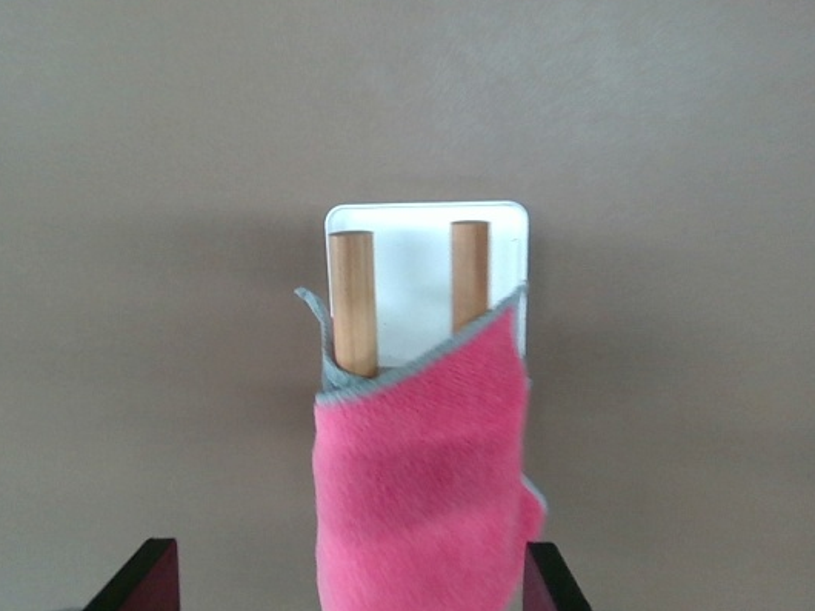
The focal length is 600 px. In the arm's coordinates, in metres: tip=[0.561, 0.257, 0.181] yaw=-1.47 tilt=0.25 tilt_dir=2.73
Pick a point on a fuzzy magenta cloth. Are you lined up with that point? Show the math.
Fuzzy magenta cloth: at (417, 514)
Spot straight below the gripper: (379, 461)
Error right in the picture ≈ 0.013 m
Error up in the picture ≈ -0.025 m
Picture right, in the arm's axes = (cos(yaw), sin(yaw)) = (cos(-1.47), sin(-1.47)) = (0.101, -0.995)
Picture up, in the arm's axes = (-sin(yaw), cos(yaw)) = (0.995, 0.101)
Move = error right · picture right + error up · picture up = 0.013 · (0.101, -0.995) + (-0.025) · (0.995, 0.101) = (-0.024, -0.015) m
Target = tip + move = (0.561, 0.257) + (-0.024, -0.015) = (0.537, 0.242) m
Distance to move = √((-0.024)² + (-0.015)²) = 0.028 m
Lined up (within 0.02 m)? 0.028 ≥ 0.02, so no
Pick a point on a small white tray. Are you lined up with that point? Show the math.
Small white tray: at (425, 245)
Spot straight below the gripper: (379, 461)
Error right in the picture ≈ 0.007 m
Error up in the picture ≈ 0.055 m
Picture right, in the arm's axes = (cos(yaw), sin(yaw)) = (cos(-1.47), sin(-1.47)) = (0.101, -0.995)
Picture up, in the arm's axes = (-sin(yaw), cos(yaw)) = (0.995, 0.101)
Move = error right · picture right + error up · picture up = 0.007 · (0.101, -0.995) + 0.055 · (0.995, 0.101) = (0.055, -0.001) m
Target = tip + move = (0.561, 0.257) + (0.055, -0.001) = (0.616, 0.256) m
Distance to move = √(0.055² + (-0.001)²) = 0.055 m
Lined up (within 0.02 m)? 0.055 ≥ 0.02, so no
